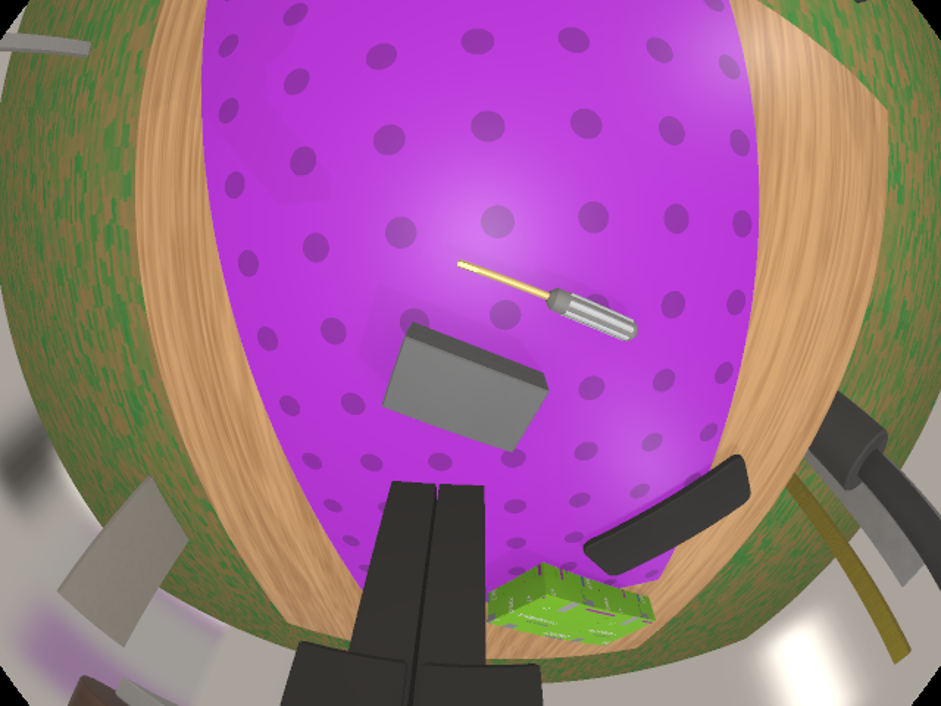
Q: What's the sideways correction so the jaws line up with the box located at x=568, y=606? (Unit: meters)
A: That's 0.096 m right.
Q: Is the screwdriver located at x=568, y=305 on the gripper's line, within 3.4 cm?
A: no
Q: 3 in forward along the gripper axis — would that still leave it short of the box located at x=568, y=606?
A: no
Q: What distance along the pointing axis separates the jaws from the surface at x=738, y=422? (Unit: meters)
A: Roughly 0.094 m ahead of the tips.
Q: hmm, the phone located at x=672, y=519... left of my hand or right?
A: Right!
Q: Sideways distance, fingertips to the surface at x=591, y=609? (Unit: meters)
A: Something like 0.121 m right.
